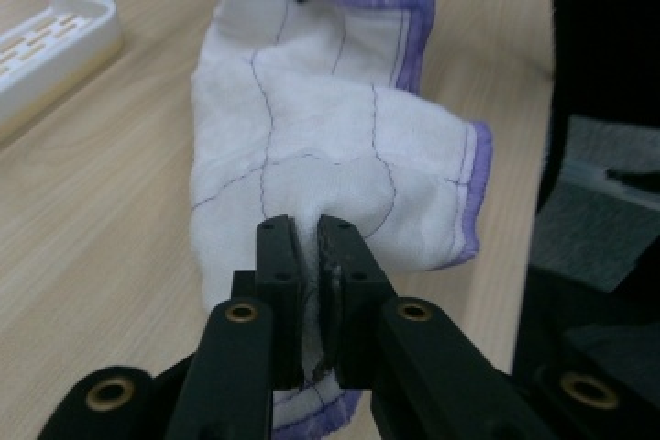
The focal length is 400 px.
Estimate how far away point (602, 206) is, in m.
1.02
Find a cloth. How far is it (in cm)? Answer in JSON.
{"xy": [321, 142], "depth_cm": 15.4}
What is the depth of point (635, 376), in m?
0.24
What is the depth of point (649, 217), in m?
1.00
